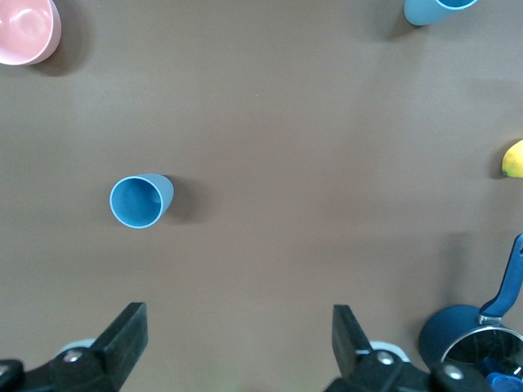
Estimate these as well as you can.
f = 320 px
Prompt: What's the forward offset of the dusky blue cup located at (140, 201) from the fingertips along the tool axis? Measure in centimeters. Number only.
Response: 37.2

Prompt: Give the lateral move that would center the gripper on the dusky blue cup located at (140, 201). Measure in centimeters. Number only. Positive means right.
Response: -19.3

Prompt: How far do you have to raise or lower the gripper, in its own frame, to point straight at the dusky blue cup located at (140, 201)? Measure in centimeters. Number only. Positive means down.
Response: -1.0

